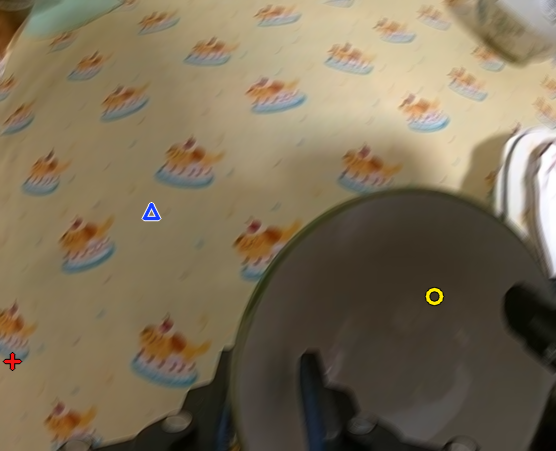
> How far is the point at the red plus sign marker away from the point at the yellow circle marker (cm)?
Roughly 24.3 cm
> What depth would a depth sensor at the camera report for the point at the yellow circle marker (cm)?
Roughly 11.9 cm
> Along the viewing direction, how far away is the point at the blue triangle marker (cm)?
Roughly 19.3 cm
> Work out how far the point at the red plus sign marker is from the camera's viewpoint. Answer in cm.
Roughly 15.0 cm
